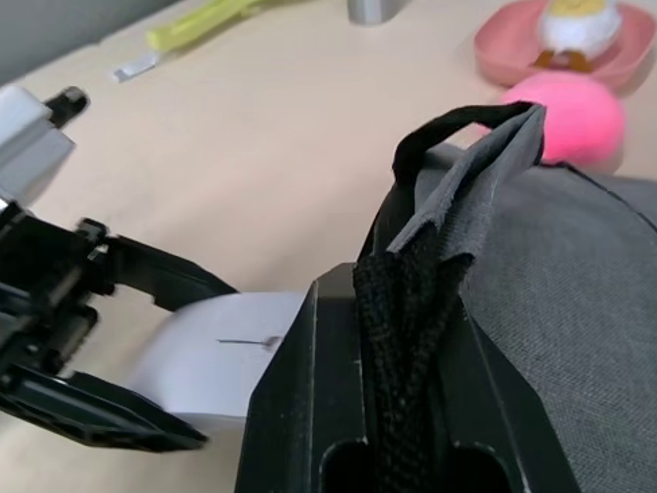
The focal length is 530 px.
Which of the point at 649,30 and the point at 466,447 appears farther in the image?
the point at 649,30

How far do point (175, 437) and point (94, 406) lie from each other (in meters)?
0.030

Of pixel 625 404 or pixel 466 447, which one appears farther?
pixel 625 404

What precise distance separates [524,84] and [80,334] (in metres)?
0.321

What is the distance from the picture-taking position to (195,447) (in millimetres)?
194

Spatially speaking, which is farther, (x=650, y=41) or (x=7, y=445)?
(x=650, y=41)

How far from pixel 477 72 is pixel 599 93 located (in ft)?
0.438

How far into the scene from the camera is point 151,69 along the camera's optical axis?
0.584 metres

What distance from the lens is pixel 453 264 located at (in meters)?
0.078

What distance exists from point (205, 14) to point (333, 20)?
0.491 ft

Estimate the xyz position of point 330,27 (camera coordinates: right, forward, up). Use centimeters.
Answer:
(0.2, 58.0, 24.2)

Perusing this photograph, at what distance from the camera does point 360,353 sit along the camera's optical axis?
0.217 ft

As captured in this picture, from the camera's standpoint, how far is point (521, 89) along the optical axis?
14.31 inches

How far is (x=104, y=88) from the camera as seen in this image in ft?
1.871

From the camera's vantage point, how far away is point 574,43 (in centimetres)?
42.5

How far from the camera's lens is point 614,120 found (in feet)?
1.118

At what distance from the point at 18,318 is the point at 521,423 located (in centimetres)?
19.0

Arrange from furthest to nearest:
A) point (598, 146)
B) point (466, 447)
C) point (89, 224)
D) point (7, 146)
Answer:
1. point (598, 146)
2. point (89, 224)
3. point (7, 146)
4. point (466, 447)

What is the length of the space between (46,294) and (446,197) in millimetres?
165

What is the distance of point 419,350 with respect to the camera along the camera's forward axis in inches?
2.62

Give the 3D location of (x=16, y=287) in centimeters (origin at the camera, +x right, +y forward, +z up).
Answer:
(-11.2, 19.0, -1.5)

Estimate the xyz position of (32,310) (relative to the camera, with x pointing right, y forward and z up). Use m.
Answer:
(-0.107, 0.192, -0.023)

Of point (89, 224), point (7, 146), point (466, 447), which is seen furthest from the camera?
point (89, 224)
